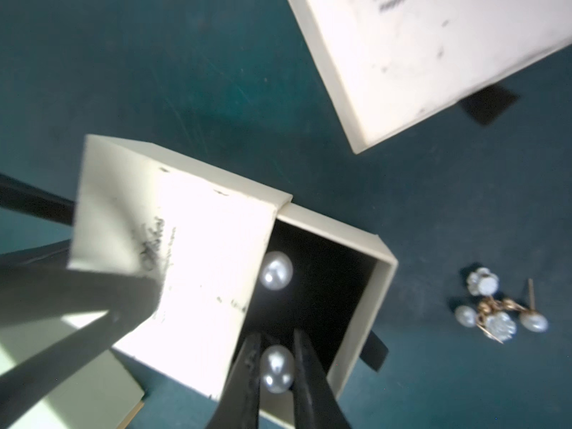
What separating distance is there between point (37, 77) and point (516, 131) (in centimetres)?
24.1

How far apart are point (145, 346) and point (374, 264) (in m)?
0.099

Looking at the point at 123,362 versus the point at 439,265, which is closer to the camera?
the point at 439,265

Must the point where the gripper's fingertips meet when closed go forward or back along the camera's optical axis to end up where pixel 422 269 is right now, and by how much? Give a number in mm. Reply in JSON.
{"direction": "forward", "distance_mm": 20}

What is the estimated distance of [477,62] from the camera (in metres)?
0.070

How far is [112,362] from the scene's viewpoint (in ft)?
0.444

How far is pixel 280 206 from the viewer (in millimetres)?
89

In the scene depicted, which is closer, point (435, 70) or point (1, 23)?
point (435, 70)

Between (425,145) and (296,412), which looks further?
(425,145)

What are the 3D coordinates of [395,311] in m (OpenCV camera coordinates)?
(0.051, 0.043, 0.120)

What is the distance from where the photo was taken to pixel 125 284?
0.078m

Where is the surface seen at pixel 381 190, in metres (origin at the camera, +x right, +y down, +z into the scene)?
(0.043, -0.010, 0.113)

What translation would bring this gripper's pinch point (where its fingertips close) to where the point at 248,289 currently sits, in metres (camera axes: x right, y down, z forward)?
(-0.006, -0.024, -0.009)

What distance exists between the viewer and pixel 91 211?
8.9cm

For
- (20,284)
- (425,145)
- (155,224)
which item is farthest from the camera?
(425,145)

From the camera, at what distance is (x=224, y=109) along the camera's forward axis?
117 mm

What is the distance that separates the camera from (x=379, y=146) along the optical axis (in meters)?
0.111

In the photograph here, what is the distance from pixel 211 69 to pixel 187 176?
0.203ft

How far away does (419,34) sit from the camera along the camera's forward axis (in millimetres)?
70

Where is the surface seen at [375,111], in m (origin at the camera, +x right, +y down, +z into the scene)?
(0.026, -0.029, 0.074)

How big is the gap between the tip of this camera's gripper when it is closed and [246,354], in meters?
0.016

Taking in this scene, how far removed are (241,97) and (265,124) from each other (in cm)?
1.7

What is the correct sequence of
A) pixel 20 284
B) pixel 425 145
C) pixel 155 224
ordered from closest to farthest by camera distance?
pixel 20 284 → pixel 155 224 → pixel 425 145

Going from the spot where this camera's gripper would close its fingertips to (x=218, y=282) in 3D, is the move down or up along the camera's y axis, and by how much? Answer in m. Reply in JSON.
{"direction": "up", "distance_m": 0.026}

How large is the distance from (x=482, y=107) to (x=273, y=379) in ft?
0.417

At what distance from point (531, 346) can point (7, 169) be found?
29.4cm

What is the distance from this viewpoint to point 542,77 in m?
0.101
